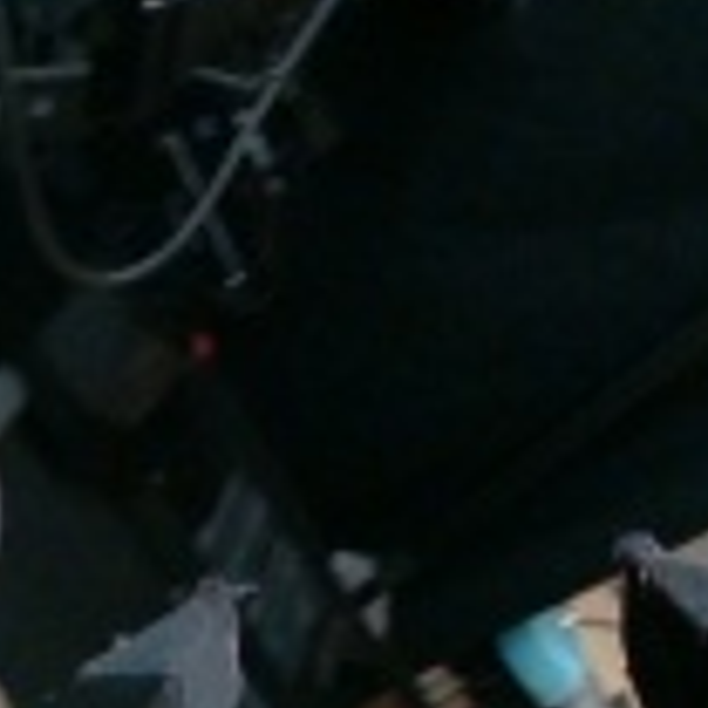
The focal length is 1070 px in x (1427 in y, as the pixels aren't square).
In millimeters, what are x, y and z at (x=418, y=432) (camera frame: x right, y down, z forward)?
(58, 54, 957)

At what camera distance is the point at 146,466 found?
806 mm

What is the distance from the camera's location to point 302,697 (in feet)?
2.801

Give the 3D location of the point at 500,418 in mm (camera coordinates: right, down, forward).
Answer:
(129, 44, 937)

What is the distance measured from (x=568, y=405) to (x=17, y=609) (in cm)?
48.0

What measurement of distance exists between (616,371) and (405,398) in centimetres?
18.4

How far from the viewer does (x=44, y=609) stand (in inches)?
26.78

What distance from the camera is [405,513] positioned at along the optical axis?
994 millimetres

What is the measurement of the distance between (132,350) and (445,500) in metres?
0.341

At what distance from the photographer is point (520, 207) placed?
87.0 cm

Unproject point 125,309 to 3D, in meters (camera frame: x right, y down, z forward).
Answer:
(-0.158, -0.022, 0.751)

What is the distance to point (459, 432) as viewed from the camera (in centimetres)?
95.0

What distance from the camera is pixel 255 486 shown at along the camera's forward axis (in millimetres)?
933

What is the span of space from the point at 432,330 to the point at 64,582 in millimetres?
359

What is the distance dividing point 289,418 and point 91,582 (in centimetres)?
28.9

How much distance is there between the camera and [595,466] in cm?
93.2

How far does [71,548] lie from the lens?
722mm
